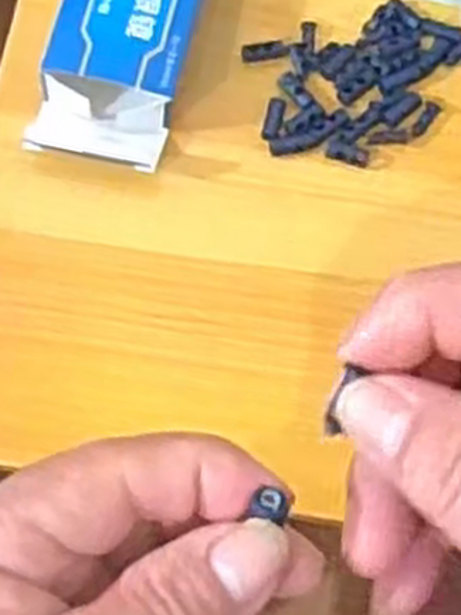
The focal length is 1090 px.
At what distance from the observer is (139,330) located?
43.9 cm

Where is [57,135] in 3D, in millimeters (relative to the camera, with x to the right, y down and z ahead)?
(-72, -72, 450)

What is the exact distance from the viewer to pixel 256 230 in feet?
1.480

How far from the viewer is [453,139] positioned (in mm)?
462

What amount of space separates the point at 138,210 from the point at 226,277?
4.7cm

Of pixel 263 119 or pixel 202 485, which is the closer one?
pixel 202 485

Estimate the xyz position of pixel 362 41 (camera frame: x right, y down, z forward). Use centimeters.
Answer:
(5.8, -11.7, 47.2)

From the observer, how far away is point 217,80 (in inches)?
18.56

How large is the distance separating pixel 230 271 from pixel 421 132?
102 millimetres

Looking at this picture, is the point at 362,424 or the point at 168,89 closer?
the point at 362,424

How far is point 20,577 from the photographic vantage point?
0.232 meters

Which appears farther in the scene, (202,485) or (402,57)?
(402,57)

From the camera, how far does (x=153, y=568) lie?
9.43 inches

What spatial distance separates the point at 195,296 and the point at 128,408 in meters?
0.053

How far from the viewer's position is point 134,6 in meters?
0.443

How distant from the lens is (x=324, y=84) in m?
0.466

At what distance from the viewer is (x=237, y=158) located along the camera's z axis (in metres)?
0.460

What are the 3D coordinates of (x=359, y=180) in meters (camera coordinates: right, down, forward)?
(0.054, -0.053, 0.454)

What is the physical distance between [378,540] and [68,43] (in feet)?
0.873

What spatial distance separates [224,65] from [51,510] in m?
0.284
